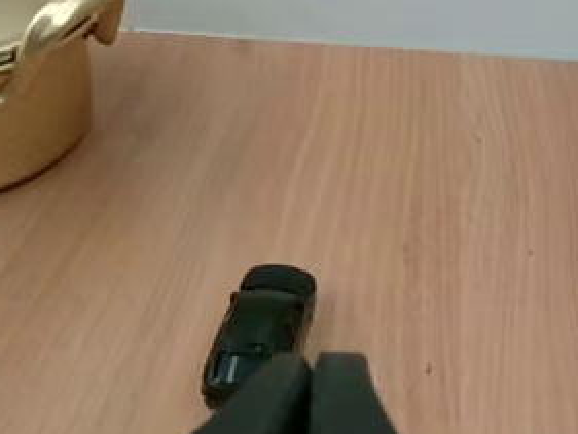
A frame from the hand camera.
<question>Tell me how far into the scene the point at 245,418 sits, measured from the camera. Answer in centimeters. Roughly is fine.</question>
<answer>~9 cm</answer>
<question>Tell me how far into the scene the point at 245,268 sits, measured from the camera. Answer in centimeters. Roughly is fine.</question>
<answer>~33 cm</answer>
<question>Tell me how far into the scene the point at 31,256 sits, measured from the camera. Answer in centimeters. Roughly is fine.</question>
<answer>~34 cm</answer>
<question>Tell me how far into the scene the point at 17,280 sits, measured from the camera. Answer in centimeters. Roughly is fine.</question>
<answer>~33 cm</answer>
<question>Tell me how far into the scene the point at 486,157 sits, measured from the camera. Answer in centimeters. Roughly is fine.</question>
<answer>~38 cm</answer>
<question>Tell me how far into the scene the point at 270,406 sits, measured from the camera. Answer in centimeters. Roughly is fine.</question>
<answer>~10 cm</answer>
